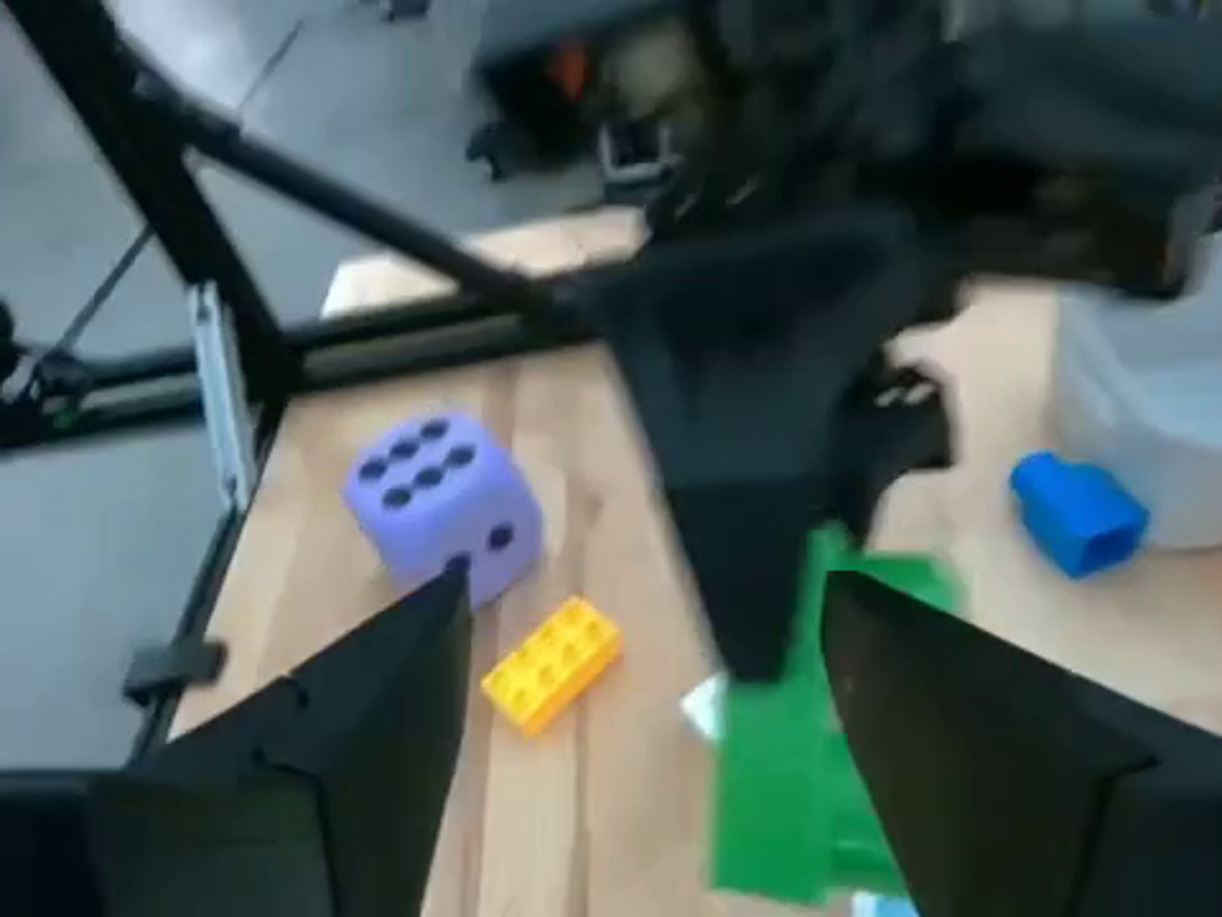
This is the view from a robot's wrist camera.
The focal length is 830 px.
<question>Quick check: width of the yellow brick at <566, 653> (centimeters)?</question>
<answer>3.8cm.</answer>
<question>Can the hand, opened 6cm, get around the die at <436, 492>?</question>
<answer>No.</answer>
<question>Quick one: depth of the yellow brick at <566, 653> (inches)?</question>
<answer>15.6in.</answer>
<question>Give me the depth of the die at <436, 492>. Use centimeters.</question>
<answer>40.9cm.</answer>
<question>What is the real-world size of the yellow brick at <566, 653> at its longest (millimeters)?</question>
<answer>65mm.</answer>
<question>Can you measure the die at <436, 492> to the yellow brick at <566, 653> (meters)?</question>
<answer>0.101m.</answer>
